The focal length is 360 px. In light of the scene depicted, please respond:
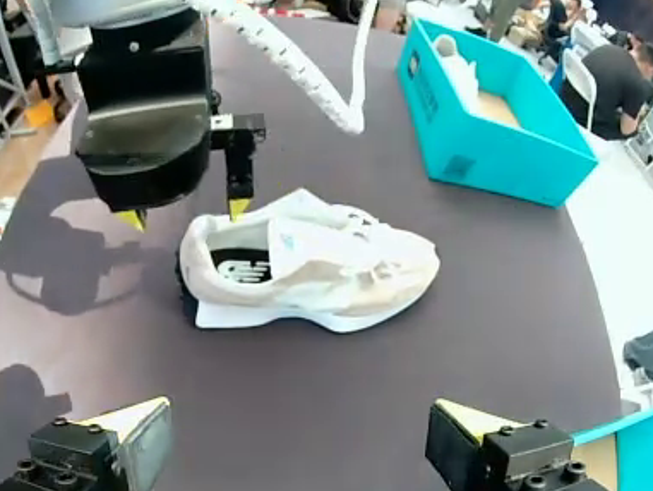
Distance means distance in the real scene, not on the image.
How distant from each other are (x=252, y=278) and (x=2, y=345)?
0.332 m

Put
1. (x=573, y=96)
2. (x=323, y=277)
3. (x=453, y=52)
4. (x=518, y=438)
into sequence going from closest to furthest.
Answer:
(x=518, y=438) < (x=323, y=277) < (x=453, y=52) < (x=573, y=96)

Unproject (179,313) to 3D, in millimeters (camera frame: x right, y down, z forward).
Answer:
(-162, 73, 369)

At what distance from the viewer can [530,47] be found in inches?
145.66

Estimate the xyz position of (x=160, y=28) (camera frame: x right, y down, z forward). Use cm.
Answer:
(-7.6, -10.6, 13.7)

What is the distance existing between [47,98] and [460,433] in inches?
97.41

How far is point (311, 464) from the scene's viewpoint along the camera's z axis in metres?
0.311

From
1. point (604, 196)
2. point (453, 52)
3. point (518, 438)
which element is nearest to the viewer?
point (518, 438)

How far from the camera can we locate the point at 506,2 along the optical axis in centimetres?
252.9

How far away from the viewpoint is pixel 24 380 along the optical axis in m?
0.281

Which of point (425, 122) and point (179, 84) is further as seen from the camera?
point (425, 122)

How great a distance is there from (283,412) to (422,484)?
17.2cm

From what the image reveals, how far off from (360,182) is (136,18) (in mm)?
424

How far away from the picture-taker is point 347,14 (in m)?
2.316

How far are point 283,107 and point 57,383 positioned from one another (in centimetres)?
53.9

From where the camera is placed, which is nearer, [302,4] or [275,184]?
[275,184]

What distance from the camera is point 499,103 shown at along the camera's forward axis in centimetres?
76.2

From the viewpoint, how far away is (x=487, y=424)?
0.084m

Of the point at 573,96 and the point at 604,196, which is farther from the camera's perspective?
the point at 573,96

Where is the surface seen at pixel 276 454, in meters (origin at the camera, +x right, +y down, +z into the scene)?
(-0.047, 0.204, 0.311)

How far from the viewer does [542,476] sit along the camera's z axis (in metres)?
0.056

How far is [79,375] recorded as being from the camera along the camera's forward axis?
0.305 meters

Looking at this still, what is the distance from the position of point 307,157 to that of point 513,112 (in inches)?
22.00
